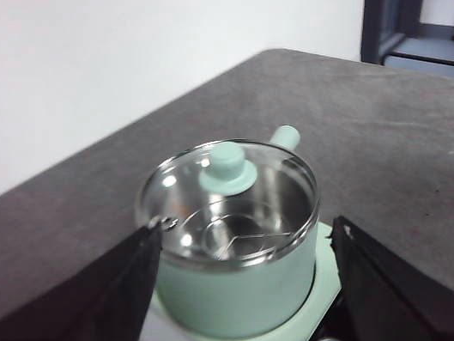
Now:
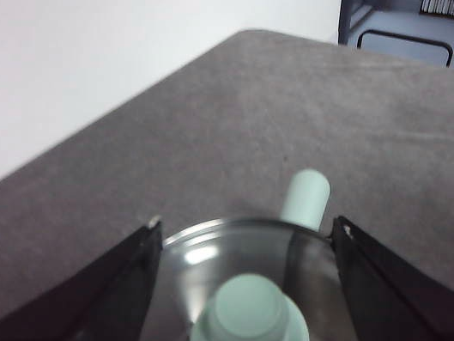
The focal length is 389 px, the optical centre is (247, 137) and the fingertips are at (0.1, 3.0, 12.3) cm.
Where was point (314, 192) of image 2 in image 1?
[289, 136]
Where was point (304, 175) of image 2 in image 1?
[284, 127]
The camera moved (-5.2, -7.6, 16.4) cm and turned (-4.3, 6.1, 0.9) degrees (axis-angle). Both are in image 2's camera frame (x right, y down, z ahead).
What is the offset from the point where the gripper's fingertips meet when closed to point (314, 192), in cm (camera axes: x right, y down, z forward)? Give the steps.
Match in image 1: (289, 136)
Lens distortion: small
Without the rotation = (289, 136) rotated by (4.3, -6.1, -0.9) degrees = (247, 106)
Parallax in y = 106 - 192 = -86 px
Pixels from centre = 106 - 137 = -31 px
Depth = (focal length · move down - pixels from centre · move ahead) / parallax = (389 · (-7.6) - (-31) · 16.4) / (-86) = (-2956.4 - (-508.4)) / (-86) = -2448 / (-86) = 28.5 cm
Right of the camera = (x - centre x) · depth / focal length = (314 - 247) · 28.5 / 389 = 4.9 cm
Down from the camera = (y - centre y) · depth / focal length = (192 - 137) · 28.5 / 389 = 4.0 cm
From the fingertips = (right, down, depth) - fingertips = (4.9, 4.0, 28.5) - (0.1, 3.0, 12.3) = (4.8, 1.0, 16.2) cm
Between the fingers? no
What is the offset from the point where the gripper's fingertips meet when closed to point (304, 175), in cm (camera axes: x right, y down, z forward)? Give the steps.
Match in image 1: (284, 127)
Lens distortion: small
Without the rotation = (284, 127) rotated by (4.3, -6.1, -0.9) degrees = (242, 98)
Parallax in y = 98 - 175 = -77 px
Pixels from centre = 98 - 137 = -39 px
Depth = (focal length · move down - pixels from centre · move ahead) / parallax = (389 · (-7.6) - (-39) · 16.4) / (-77) = (-2956.4 - (-639.6)) / (-77) = -2316.8 / (-77) = 30.1 cm
Right of the camera = (x - centre x) · depth / focal length = (304 - 247) · 30.1 / 389 = 4.4 cm
Down from the camera = (y - centre y) · depth / focal length = (175 - 137) · 30.1 / 389 = 2.9 cm
From the fingertips = (right, down, depth) - fingertips = (4.4, 2.9, 30.1) - (0.1, 3.0, 12.3) = (4.3, -0.1, 17.8) cm
Between the fingers? no
